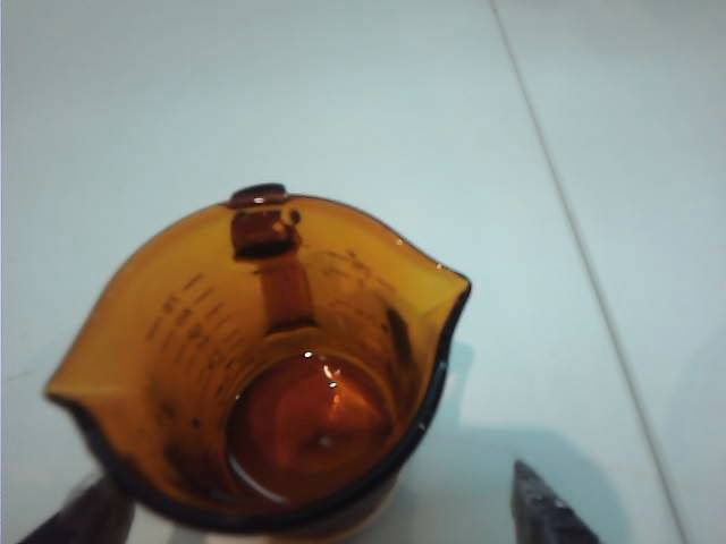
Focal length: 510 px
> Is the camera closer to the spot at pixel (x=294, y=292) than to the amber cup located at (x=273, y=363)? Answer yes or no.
yes
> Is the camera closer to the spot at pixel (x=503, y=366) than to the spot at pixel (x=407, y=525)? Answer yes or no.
no
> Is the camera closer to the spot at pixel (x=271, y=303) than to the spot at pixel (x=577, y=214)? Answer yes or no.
yes
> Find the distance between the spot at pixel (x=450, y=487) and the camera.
0.13 metres
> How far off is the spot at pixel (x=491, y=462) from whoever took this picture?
0.13 metres
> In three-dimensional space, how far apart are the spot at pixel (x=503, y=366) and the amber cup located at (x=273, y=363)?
0.06 metres
